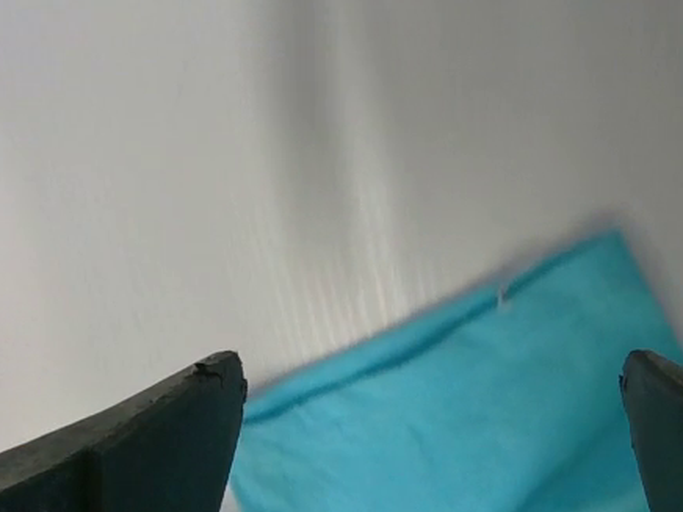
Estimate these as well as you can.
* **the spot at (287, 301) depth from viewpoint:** 0.24 m
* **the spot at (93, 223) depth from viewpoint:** 0.26 m
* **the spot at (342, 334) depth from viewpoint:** 0.24 m
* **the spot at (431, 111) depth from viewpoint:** 0.20 m
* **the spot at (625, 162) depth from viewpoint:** 0.19 m
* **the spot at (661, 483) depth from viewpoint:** 0.12 m
